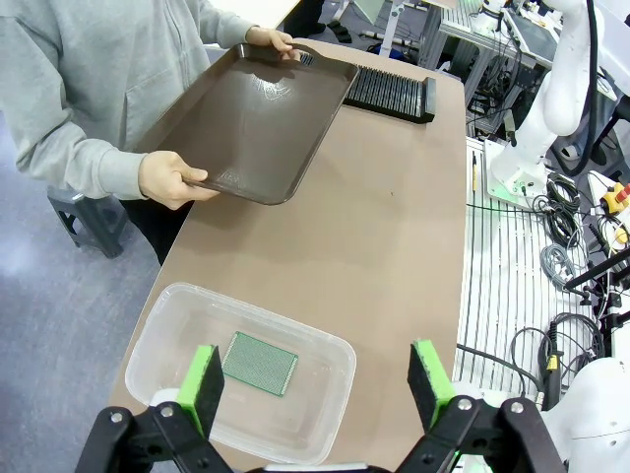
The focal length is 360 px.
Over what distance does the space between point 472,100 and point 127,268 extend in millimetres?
2335

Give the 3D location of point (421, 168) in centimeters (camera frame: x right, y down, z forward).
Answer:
(26.0, -17.8, 83.7)

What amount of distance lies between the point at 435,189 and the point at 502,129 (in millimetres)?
1924

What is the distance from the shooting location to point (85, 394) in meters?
1.243

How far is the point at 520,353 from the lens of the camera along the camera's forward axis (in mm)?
769

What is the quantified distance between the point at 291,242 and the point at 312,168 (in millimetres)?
199

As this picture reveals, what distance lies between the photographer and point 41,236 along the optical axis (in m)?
1.568

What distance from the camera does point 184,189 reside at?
0.494 m

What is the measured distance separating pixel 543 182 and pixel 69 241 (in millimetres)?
2140

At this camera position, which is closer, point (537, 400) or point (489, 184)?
point (537, 400)

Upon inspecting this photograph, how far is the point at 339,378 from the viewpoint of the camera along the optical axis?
0.539 m

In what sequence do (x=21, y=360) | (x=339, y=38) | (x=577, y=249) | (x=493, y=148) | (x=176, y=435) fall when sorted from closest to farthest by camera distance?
(x=176, y=435)
(x=577, y=249)
(x=493, y=148)
(x=21, y=360)
(x=339, y=38)

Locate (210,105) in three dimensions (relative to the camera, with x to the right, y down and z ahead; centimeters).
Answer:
(-20.9, -26.6, 64.7)

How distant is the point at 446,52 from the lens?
233.3cm

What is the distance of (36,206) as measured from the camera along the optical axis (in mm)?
1646

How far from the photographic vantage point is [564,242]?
0.936 meters

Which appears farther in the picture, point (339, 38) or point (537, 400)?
point (339, 38)

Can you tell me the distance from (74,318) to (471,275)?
1.672 m

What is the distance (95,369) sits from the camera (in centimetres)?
130.6

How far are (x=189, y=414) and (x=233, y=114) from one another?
620 millimetres

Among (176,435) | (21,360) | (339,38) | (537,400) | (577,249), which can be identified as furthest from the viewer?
(339,38)

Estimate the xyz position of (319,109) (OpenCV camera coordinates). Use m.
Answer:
(0.006, -0.246, 0.638)

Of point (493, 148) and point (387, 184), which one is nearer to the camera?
point (387, 184)
